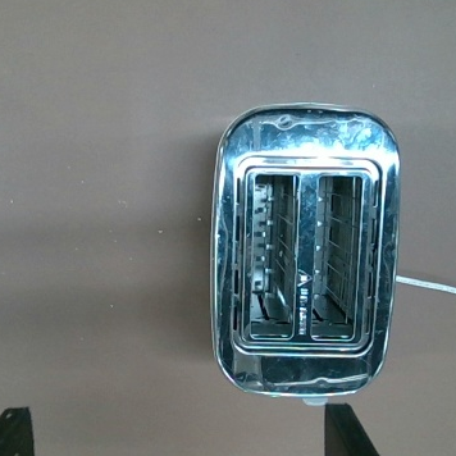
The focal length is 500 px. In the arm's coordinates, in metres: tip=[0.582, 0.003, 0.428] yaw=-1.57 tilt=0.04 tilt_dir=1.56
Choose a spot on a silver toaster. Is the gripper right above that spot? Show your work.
Silver toaster: at (305, 264)
Going straight down, the gripper lands at: (207, 269)
Gap right in the image ≈ 0.082 m
Gap up in the image ≈ 0.003 m
Image right, in the arm's axes = (cos(yaw), sin(yaw)) = (cos(-1.57), sin(-1.57)) = (0.001, -1.000)
Image up, in the arm's axes = (-sin(yaw), cos(yaw)) = (1.000, 0.001)
Move = gap right × image right + gap up × image up = 0.082 × (0.001, -1.000) + 0.003 × (1.000, 0.001) = (0.003, -0.082) m
New position = tip + move = (0.582, 0.003) + (0.003, -0.082) = (0.585, -0.079) m
Length of the move = √(0.003² + (-0.082)²) = 0.082 m
Lined up (within 0.02 m)? 0.082 ≥ 0.02, so no
